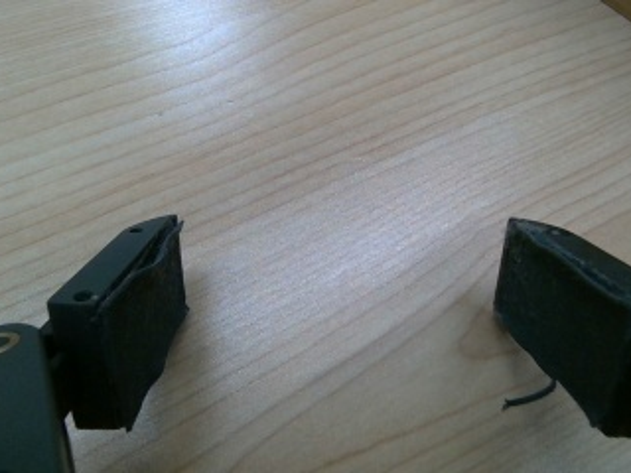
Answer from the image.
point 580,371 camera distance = 7.2 centimetres.
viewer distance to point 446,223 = 12.0 centimetres.
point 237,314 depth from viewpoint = 10.5 centimetres.
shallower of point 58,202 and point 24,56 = Point 58,202.
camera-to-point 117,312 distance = 6.4 centimetres.
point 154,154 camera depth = 12.5 centimetres.
